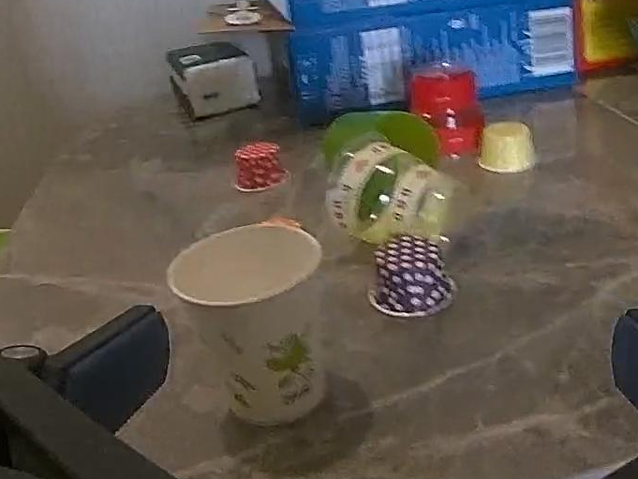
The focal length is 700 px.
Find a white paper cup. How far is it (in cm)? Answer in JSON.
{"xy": [277, 336], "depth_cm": 29.9}
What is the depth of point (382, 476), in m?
0.283
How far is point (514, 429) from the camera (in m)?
0.301
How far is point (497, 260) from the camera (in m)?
0.444
